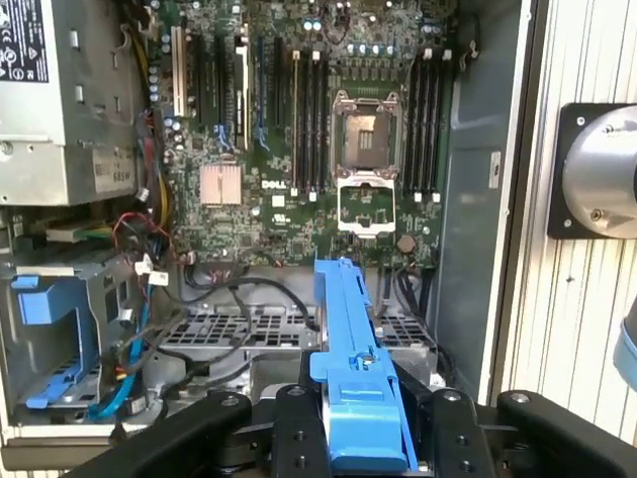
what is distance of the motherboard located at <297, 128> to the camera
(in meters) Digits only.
0.436
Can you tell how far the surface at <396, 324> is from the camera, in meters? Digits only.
0.474
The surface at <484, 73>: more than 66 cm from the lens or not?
nope
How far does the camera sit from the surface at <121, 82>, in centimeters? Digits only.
37.7
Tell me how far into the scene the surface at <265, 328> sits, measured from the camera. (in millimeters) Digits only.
446
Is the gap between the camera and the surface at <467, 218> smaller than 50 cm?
yep
